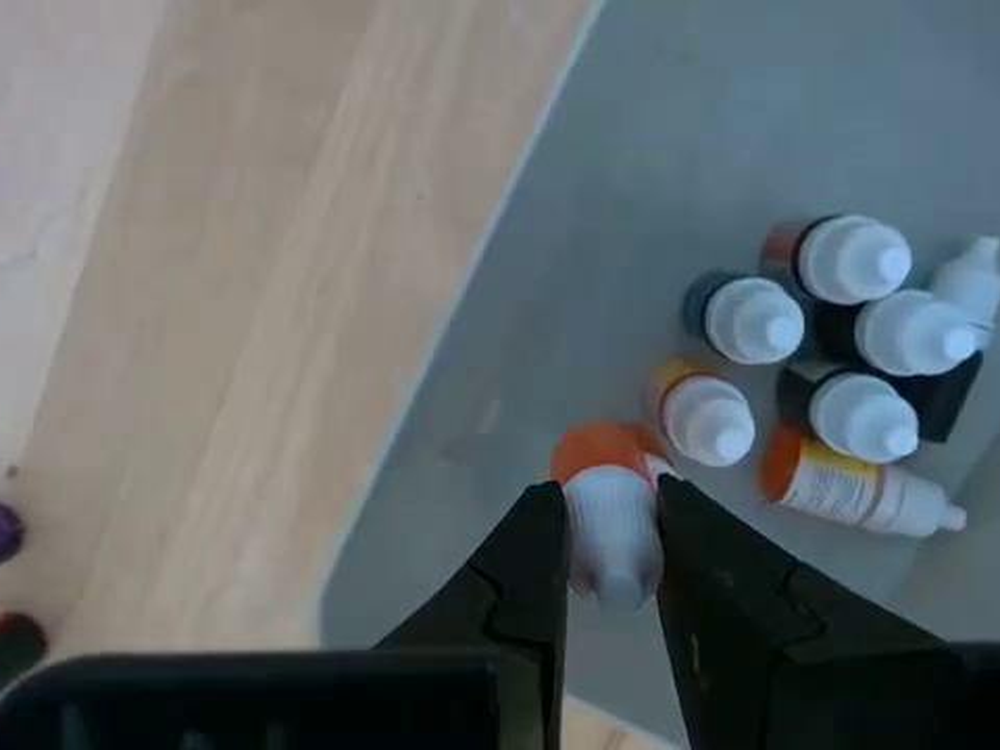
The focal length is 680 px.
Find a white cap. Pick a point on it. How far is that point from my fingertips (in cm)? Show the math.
Where the fingertips would meet: at (601, 499), depth ≈ 11.0 cm
White cap: at (855, 261), depth ≈ 14.0 cm
Ahead = object depth − fingertip depth = 14.0 − 11.0 = 3.0 cm
Right of the fingertips ≈ 5.6 cm
Down from the fingertips ≈ -4.4 cm
Total distance = √(ahead² + right² + down²) = √(3.0² + 5.6² + (-4.4)²) = 7.7 cm
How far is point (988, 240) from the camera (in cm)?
16.2
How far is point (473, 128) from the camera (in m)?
0.17
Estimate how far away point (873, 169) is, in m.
0.16
